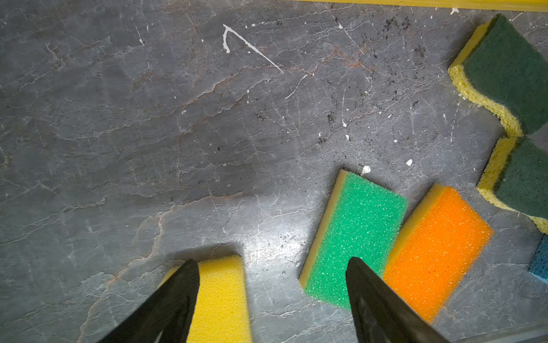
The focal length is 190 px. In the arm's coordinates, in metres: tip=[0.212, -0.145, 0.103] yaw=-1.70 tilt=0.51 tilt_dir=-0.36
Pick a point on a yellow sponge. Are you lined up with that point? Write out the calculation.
Yellow sponge: pixel (219, 324)
Going straight down, the gripper lands at: (259, 221)
Gap right in the picture ≈ -0.035 m
Gap up in the picture ≈ -0.072 m
Picture right, in the arm's axes = (cos(yaw), sin(yaw)) = (cos(-1.70), sin(-1.70)) = (-0.129, -0.992)
Picture up, in the arm's axes = (-sin(yaw), cos(yaw)) = (0.992, -0.129)
Move = gap right × picture right + gap up × picture up = -0.035 × (-0.129, -0.992) + (-0.072) × (0.992, -0.129) = (-0.067, 0.044) m
Target = tip + move = (0.212, -0.145) + (-0.067, 0.044) = (0.145, -0.101) m
Distance to move = √((-0.067)² + 0.044²) = 0.080 m
Lined up (within 0.02 m)? 0.080 ≥ 0.02, so no
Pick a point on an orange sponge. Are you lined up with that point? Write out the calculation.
Orange sponge: pixel (444, 236)
Going straight down, the gripper lands at: (259, 221)
Gap right in the picture ≈ 0.185 m
Gap up in the picture ≈ -0.016 m
Picture right, in the arm's axes = (cos(yaw), sin(yaw)) = (cos(-1.70), sin(-1.70)) = (-0.129, -0.992)
Picture up, in the arm's axes = (-sin(yaw), cos(yaw)) = (0.992, -0.129)
Move = gap right × picture right + gap up × picture up = 0.185 × (-0.129, -0.992) + (-0.016) × (0.992, -0.129) = (-0.040, -0.181) m
Target = tip + move = (0.212, -0.145) + (-0.040, -0.181) = (0.172, -0.326) m
Distance to move = √((-0.040)² + (-0.181)²) = 0.185 m
Lined up (within 0.02 m)? 0.185 ≥ 0.02, so no
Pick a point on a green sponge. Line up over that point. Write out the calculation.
Green sponge: pixel (358, 229)
Going straight down, the gripper lands at: (259, 221)
Gap right in the picture ≈ 0.092 m
Gap up in the picture ≈ -0.005 m
Picture right, in the arm's axes = (cos(yaw), sin(yaw)) = (cos(-1.70), sin(-1.70)) = (-0.129, -0.992)
Picture up, in the arm's axes = (-sin(yaw), cos(yaw)) = (0.992, -0.129)
Move = gap right × picture right + gap up × picture up = 0.092 × (-0.129, -0.992) + (-0.005) × (0.992, -0.129) = (-0.017, -0.091) m
Target = tip + move = (0.212, -0.145) + (-0.017, -0.091) = (0.195, -0.236) m
Distance to move = √((-0.017)² + (-0.091)²) = 0.093 m
Lined up already (within 0.02 m)? 0.093 ≥ 0.02, so no
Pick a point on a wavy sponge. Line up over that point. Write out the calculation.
Wavy sponge: pixel (499, 69)
Going straight down, the gripper lands at: (259, 221)
Gap right in the picture ≈ 0.244 m
Gap up in the picture ≈ 0.142 m
Picture right, in the arm's axes = (cos(yaw), sin(yaw)) = (cos(-1.70), sin(-1.70)) = (-0.129, -0.992)
Picture up, in the arm's axes = (-sin(yaw), cos(yaw)) = (0.992, -0.129)
Move = gap right × picture right + gap up × picture up = 0.244 × (-0.129, -0.992) + 0.142 × (0.992, -0.129) = (0.109, -0.260) m
Target = tip + move = (0.212, -0.145) + (0.109, -0.260) = (0.321, -0.405) m
Distance to move = √(0.109² + (-0.260)²) = 0.282 m
Lined up already (within 0.02 m)? 0.282 ≥ 0.02, so no
